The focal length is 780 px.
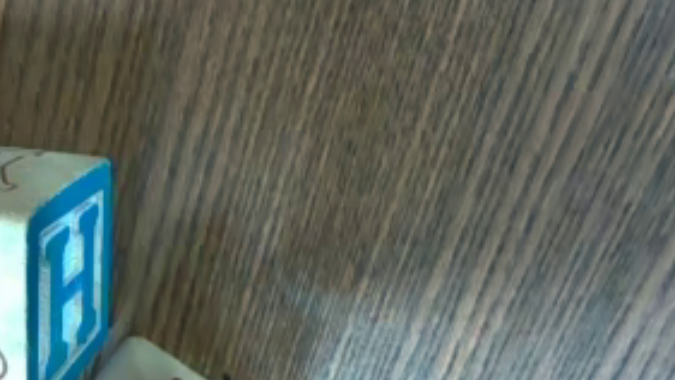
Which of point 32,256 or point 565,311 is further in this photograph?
point 565,311

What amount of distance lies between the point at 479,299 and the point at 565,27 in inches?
1.58

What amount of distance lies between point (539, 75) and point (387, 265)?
0.03m

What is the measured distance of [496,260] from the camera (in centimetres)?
11.6

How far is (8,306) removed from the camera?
0.294 feet

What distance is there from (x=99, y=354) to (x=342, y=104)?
0.06m

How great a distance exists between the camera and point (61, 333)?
10.1cm

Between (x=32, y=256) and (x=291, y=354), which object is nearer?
(x=32, y=256)

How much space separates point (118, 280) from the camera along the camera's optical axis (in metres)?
0.12

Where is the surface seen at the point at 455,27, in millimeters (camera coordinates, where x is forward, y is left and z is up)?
(108, -16, 22)

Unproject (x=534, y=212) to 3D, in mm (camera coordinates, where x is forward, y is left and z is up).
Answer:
(114, -27, -3)

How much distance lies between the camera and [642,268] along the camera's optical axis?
0.12 m

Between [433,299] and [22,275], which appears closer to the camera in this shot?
[22,275]

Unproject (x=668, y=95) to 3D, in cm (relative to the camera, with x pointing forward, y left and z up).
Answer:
(10.9, -4.3, 1.3)

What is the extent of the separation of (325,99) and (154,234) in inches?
1.32

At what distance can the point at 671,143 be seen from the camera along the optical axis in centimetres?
11.0

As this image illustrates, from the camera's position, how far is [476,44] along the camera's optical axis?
108 millimetres

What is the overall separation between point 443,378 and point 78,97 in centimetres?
6.9

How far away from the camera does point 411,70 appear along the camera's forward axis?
0.11 m

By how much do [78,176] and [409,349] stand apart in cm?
5.5

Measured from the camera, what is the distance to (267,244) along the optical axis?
0.386 ft
